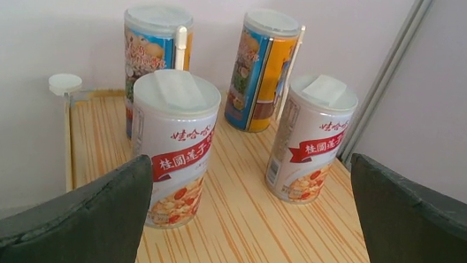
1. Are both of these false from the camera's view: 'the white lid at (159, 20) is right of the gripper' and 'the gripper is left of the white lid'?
yes
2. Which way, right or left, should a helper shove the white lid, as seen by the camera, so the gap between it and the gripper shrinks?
right
